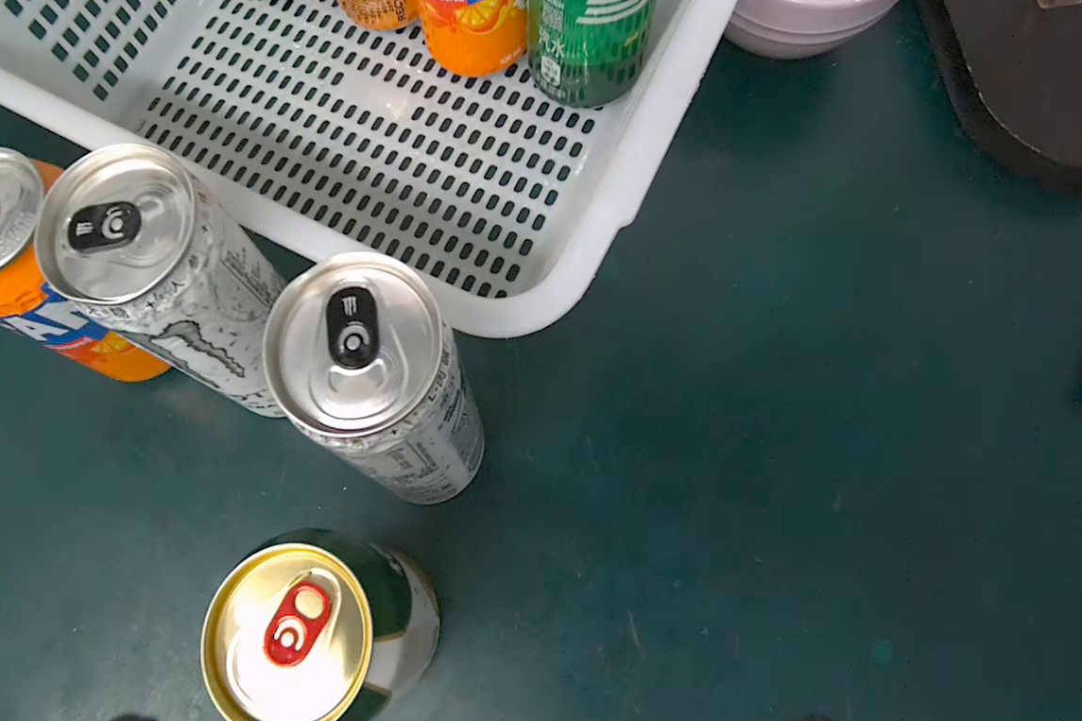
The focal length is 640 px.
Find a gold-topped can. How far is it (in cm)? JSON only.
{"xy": [320, 623], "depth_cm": 19.7}
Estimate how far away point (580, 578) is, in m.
0.306
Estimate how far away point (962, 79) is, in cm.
34.9
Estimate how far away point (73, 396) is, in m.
0.354
